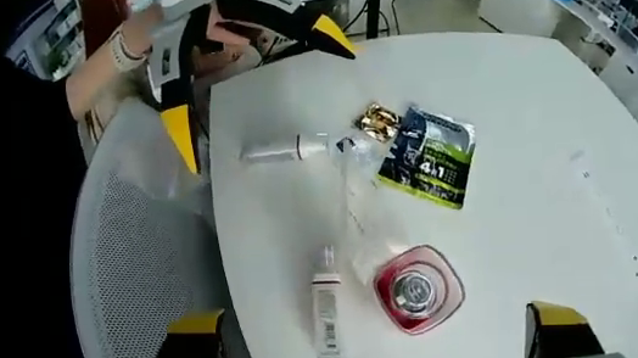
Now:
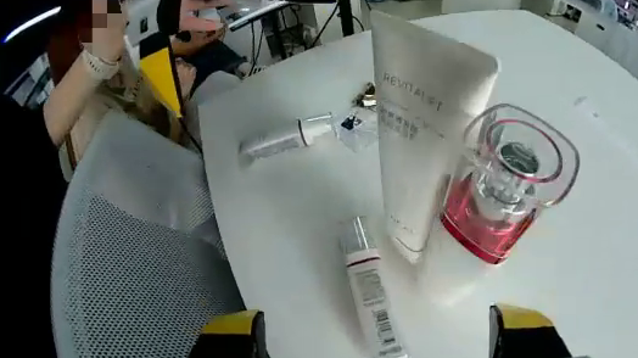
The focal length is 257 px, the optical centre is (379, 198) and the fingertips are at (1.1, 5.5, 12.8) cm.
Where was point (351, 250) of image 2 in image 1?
[318, 270]
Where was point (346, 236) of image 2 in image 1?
[317, 257]
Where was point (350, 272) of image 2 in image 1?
[313, 288]
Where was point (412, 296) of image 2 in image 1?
[360, 314]
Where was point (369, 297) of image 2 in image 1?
[324, 311]
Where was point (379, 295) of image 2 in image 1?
[331, 311]
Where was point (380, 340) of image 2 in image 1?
[325, 343]
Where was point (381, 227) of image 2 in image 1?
[347, 252]
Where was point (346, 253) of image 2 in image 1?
[314, 271]
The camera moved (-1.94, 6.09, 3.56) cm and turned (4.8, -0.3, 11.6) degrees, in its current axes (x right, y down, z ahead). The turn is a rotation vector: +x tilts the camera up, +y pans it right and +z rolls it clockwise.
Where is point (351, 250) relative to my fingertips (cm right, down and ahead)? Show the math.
Same point in image 1: (318, 270)
Lens distortion: small
Corrected for the turn = (318, 270) rotated by (-4.8, 0.3, -11.6) degrees = (336, 305)
Shift in y = 305 - 250 = 55 px
Pixels from centre = 305 - 198 = 107 px
Depth = (focal length · move down - pixels from centre · move ahead) / shift = (257 · 6.09 - 107 · 3.56) / 55 = (1565.13 - 380.92) / 55 = 1184.21 / 55 = 21.5 cm
Right of the camera = (x - centre x) · depth / focal length = (351 - 379) · 21.5 / 257 = -2.3 cm
Down from the camera = (y - centre y) · depth / focal length = (250 - 198) · 21.5 / 257 = 4.4 cm
From the fingertips = (right, down, depth) - fingertips = (-2.3, 4.4, 21.5) - (1.1, 5.5, 12.8) = (-3.4, -1.1, 8.7) cm
Between the fingers? no
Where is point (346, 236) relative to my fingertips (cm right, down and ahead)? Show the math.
Same point in image 1: (317, 257)
Lens distortion: small
Corrected for the turn = (317, 257) rotated by (-4.8, 0.3, -11.6) degrees = (333, 291)
Shift in y = 291 - 236 = 55 px
Pixels from centre = 291 - 198 = 93 px
Depth = (focal length · move down - pixels from centre · move ahead) / shift = (257 · 6.09 - 93 · 3.56) / 55 = (1565.13 - 331.08) / 55 = 1234.05 / 55 = 22.4 cm
Right of the camera = (x - centre x) · depth / focal length = (346 - 379) · 22.4 / 257 = -2.9 cm
Down from the camera = (y - centre y) · depth / focal length = (236 - 198) · 22.4 / 257 = 3.3 cm
From the fingertips = (right, down, depth) - fingertips = (-2.9, 3.3, 22.4) - (1.1, 5.5, 12.8) = (-4.0, -2.2, 9.6) cm
Between the fingers? no
